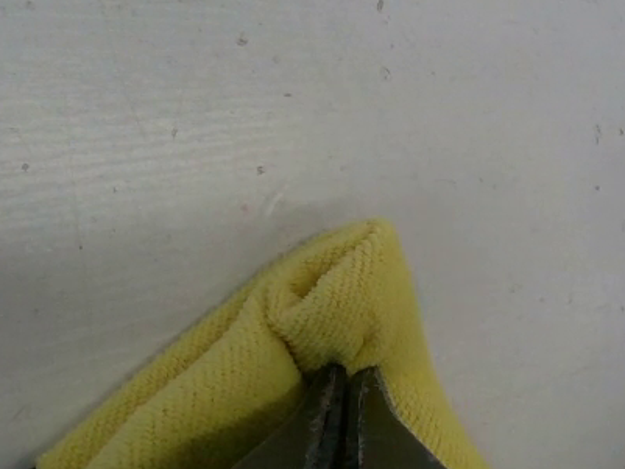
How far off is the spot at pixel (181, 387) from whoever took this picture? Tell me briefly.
I'd say 5.1 in.

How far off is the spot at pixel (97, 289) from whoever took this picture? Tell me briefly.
I'd say 5.2 in.

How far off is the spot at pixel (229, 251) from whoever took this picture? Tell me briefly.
I'd say 5.8 in.

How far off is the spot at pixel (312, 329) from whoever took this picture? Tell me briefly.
I'd say 5.4 in.

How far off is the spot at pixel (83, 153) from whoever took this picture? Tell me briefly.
I'd say 5.2 in.

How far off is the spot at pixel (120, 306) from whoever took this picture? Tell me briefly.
I'd say 5.3 in.

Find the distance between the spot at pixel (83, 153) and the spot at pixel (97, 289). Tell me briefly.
Looks like 1.1 in.

